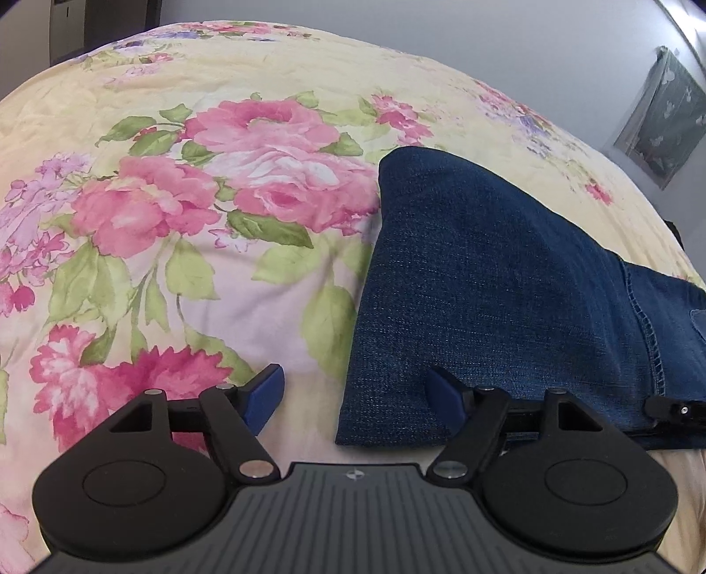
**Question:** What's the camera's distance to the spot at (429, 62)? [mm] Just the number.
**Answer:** 749

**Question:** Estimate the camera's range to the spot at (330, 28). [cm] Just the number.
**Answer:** 135.5

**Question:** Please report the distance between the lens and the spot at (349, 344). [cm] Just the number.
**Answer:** 16.5

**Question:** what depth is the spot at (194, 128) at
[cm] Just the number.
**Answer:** 24.6

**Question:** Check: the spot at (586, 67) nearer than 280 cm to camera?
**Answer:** yes

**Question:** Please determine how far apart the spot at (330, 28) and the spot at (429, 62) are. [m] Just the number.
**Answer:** 1.057

